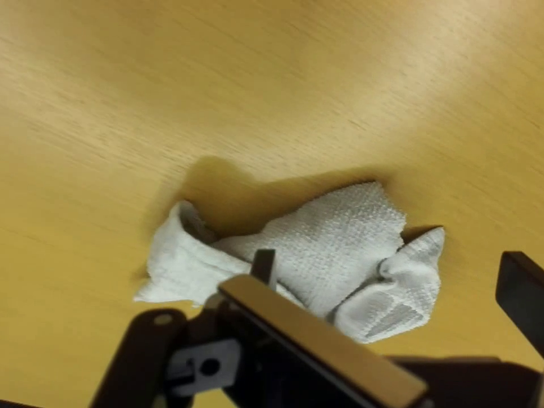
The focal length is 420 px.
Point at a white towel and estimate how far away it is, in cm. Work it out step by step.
Position in the image: (365, 285)
Edge pixels: (163, 224), (438, 275)
Apparent size = sqrt((438 - 163)^2 + (275 - 224)^2) = 280 px
True size ≈ 24.0 cm
Distance from the camera = focal length * true size / apparent size = 420 * 24.0 / 280 = 36.0 cm
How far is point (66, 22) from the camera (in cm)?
26.9
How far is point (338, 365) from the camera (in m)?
0.082
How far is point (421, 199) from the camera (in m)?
0.361
